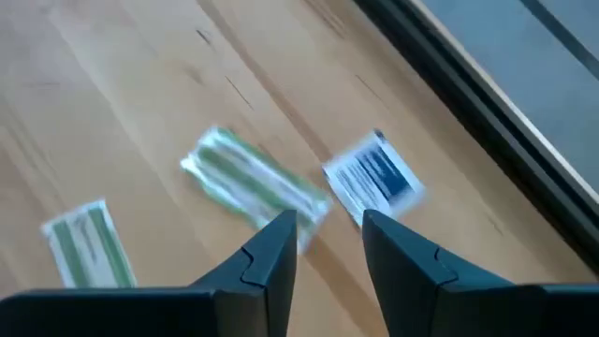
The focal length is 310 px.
### In image terms, is the green strip wrapper seen at column 253, row 183 left of the end effector?
[A] Yes
[B] No
A

### Along the approach direction, how far must the gripper still advance to reach the blue-printed square sachet seen at column 373, row 178?
[A] 7 in
[B] 5 in
[C] 2 in
[D] 3 in
D

### Would moving the gripper 1 in in its pointing direction leave it still before the green strip wrapper seen at column 253, row 183?
[A] No
[B] Yes
B

### To grab the blue-printed square sachet seen at column 373, row 178, do I steer left or right?
[A] right
[B] left
A

